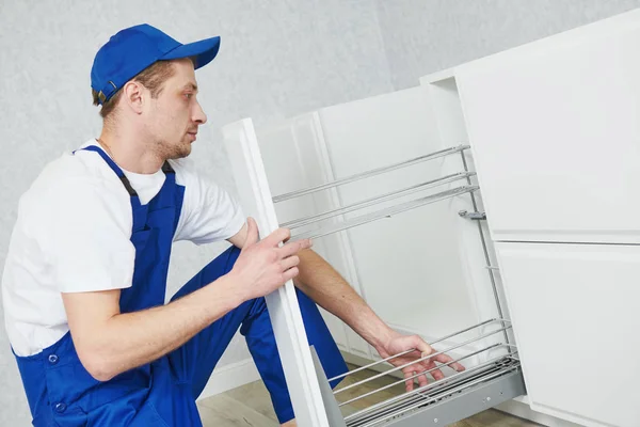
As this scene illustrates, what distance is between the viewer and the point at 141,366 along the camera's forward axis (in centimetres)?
155

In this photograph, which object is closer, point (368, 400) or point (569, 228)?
point (569, 228)

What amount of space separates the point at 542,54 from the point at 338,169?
0.90 meters

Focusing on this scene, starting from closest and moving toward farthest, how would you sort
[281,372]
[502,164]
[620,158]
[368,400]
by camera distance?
[620,158], [502,164], [281,372], [368,400]

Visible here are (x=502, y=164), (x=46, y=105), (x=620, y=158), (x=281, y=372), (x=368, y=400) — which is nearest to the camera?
(x=620, y=158)

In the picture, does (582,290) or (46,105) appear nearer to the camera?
(582,290)

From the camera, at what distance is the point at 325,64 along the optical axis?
3.11 meters

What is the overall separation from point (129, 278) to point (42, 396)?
1.07 feet

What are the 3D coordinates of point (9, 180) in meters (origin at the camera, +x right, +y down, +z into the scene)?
(-1.04, -0.11, 2.59)

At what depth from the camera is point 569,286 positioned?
4.49ft

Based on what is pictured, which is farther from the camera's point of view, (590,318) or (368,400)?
(368,400)

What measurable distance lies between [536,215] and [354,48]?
193 centimetres

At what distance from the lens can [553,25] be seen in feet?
7.73

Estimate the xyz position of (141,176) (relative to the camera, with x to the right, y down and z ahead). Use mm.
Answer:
(-366, -75, 1590)

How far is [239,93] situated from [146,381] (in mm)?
1550

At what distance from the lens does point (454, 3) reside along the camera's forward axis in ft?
9.04

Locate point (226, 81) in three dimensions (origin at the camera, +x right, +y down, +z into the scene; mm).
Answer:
(-346, -489, 2881)

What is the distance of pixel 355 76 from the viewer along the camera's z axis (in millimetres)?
3178

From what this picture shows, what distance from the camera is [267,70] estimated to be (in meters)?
2.97

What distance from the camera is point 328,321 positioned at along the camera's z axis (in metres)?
2.51

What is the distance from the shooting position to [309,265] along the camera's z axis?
1715mm

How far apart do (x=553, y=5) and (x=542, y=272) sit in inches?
47.7

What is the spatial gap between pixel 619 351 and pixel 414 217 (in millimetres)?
969
